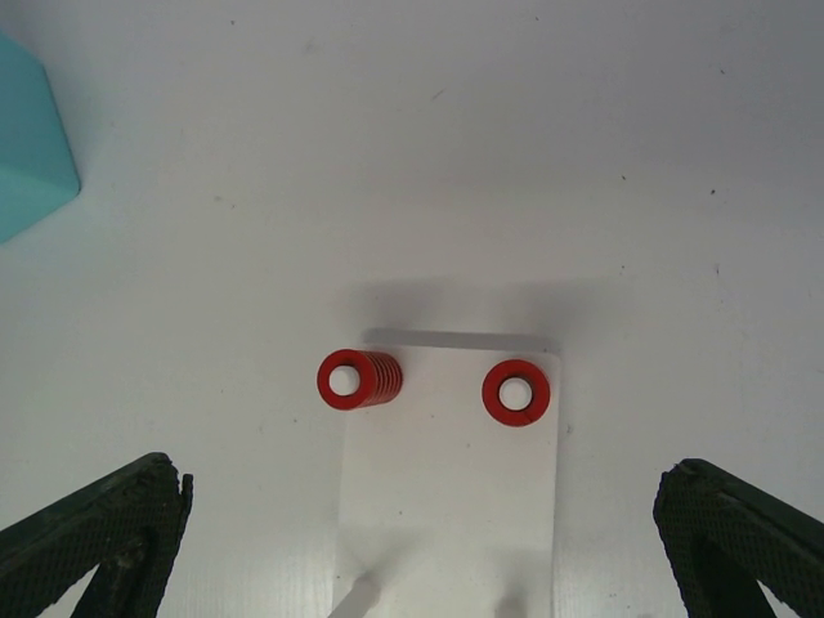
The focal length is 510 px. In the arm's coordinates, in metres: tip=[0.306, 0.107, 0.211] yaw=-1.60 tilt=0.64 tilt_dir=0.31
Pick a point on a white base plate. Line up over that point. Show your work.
White base plate: pixel (447, 489)
Spot straight below the gripper: (490, 425)
Offset right in the picture ≈ -0.030 m
Offset up in the picture ≈ -0.039 m
Picture right, in the arm's axes = (cos(yaw), sin(yaw)) = (cos(-1.60), sin(-1.60)) = (-0.029, -1.000)
Picture up, in the arm's axes = (-sin(yaw), cos(yaw)) = (1.000, -0.029)
Move = offset right * picture right + offset up * picture up = -0.030 * (-0.029, -1.000) + (-0.039) * (1.000, -0.029) = (-0.038, 0.031) m
New position = tip + move = (0.306, 0.107) + (-0.038, 0.031) = (0.268, 0.138) m
Length of the move = sqrt((-0.038)^2 + 0.031^2) = 0.049 m
Lined up before the move (within 0.02 m)? 0.049 >= 0.02, so no
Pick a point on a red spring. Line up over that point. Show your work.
Red spring: pixel (379, 374)
Spot straight below the gripper: (490, 425)
Offset right in the picture ≈ -0.055 m
Offset up in the picture ≈ 0.024 m
Picture right, in the arm's axes = (cos(yaw), sin(yaw)) = (cos(-1.60), sin(-1.60)) = (-0.029, -1.000)
Picture up, in the arm's axes = (-sin(yaw), cos(yaw)) = (1.000, -0.029)
Move = offset right * picture right + offset up * picture up = -0.055 * (-0.029, -1.000) + 0.024 * (1.000, -0.029) = (0.026, 0.054) m
New position = tip + move = (0.306, 0.107) + (0.026, 0.054) = (0.332, 0.161) m
Length of the move = sqrt(0.026^2 + 0.054^2) = 0.060 m
Lined up before the move (within 0.02 m)? 0.060 >= 0.02, so no
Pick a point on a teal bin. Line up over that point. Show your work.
Teal bin: pixel (39, 174)
Spot straight below the gripper: (490, 425)
Offset right in the picture ≈ -0.307 m
Offset up in the picture ≈ 0.163 m
Picture right, in the arm's axes = (cos(yaw), sin(yaw)) = (cos(-1.60), sin(-1.60)) = (-0.029, -1.000)
Picture up, in the arm's axes = (-sin(yaw), cos(yaw)) = (1.000, -0.029)
Move = offset right * picture right + offset up * picture up = -0.307 * (-0.029, -1.000) + 0.163 * (1.000, -0.029) = (0.172, 0.302) m
New position = tip + move = (0.306, 0.107) + (0.172, 0.302) = (0.478, 0.409) m
Length of the move = sqrt(0.172^2 + 0.302^2) = 0.348 m
Lined up before the move (within 0.02 m)? 0.348 >= 0.02, so no
